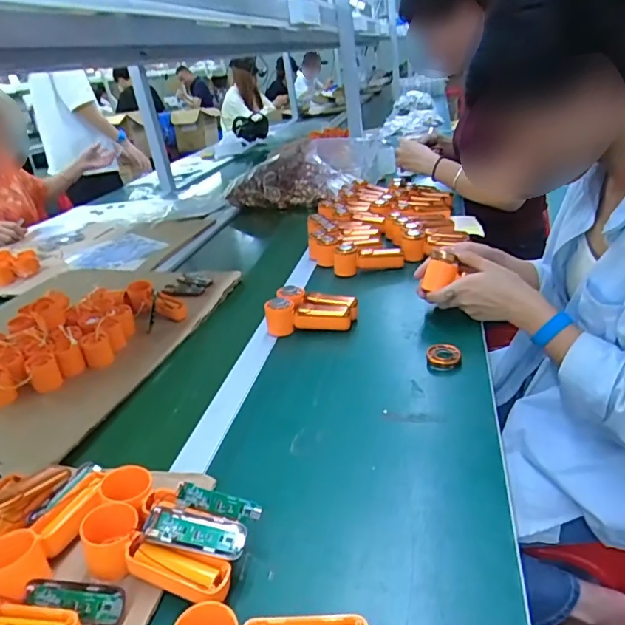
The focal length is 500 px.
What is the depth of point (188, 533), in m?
0.404
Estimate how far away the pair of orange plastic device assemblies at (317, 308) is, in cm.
76.3
